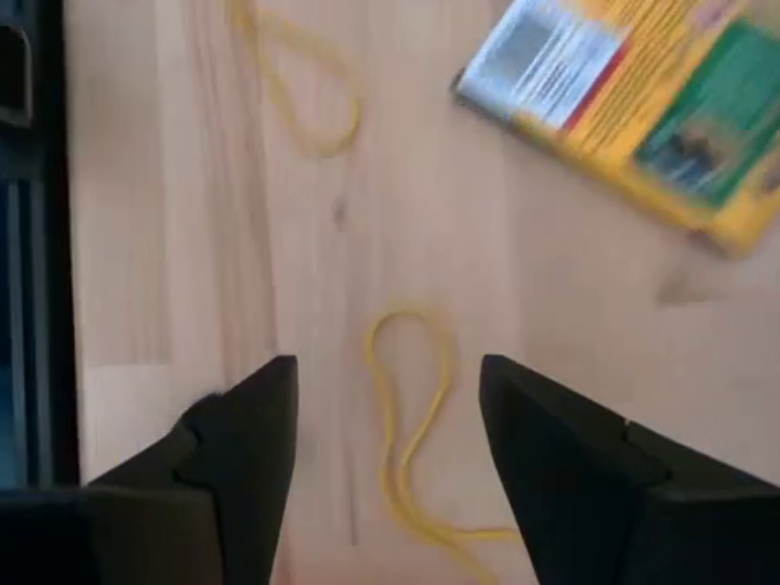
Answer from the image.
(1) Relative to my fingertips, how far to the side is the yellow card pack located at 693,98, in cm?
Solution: Right: 10.6 cm.
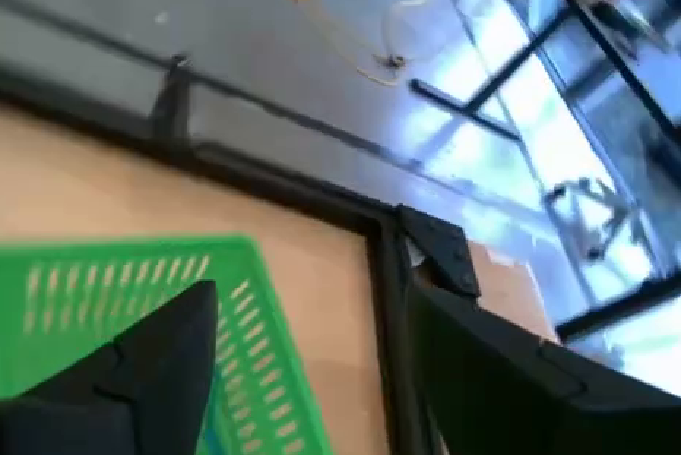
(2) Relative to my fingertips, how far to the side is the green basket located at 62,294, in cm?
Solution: Left: 9.5 cm.
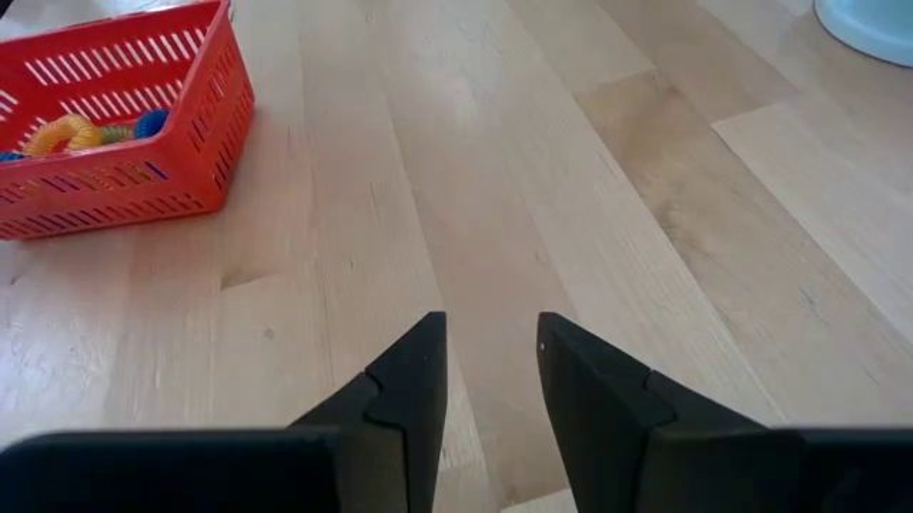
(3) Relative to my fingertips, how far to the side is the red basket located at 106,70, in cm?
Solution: Left: 21.1 cm.
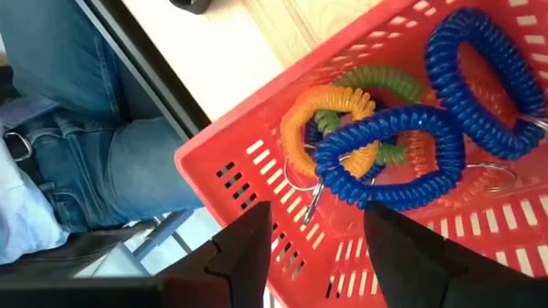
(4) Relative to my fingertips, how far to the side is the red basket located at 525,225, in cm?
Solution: Right: 8.6 cm.
